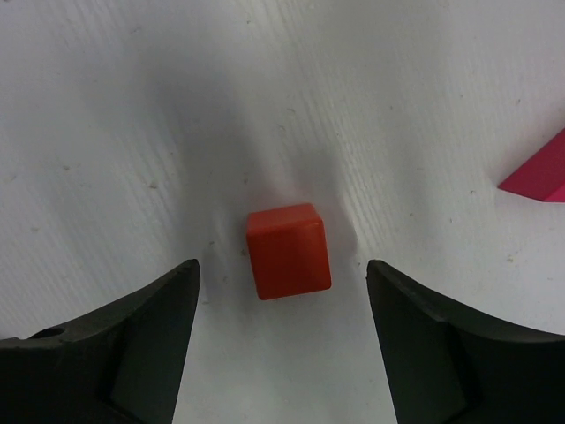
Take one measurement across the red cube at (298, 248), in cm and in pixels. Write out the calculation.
Physical size: about 2.9 cm
Edge pixels: (250, 257), (326, 244)
Apparent size = sqrt((326 - 250)^2 + (257 - 244)^2) = 77 px
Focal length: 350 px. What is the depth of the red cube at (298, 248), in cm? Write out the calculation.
Depth = focal length * physical size / apparent size = 350 * 2.9 / 77 = 13.2 cm
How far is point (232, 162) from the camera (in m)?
0.148
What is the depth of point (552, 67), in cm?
14.7
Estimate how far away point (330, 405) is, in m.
0.189
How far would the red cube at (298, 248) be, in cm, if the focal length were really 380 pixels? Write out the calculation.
Depth = focal length * physical size / apparent size = 380 * 2.9 / 77 = 14.3 cm
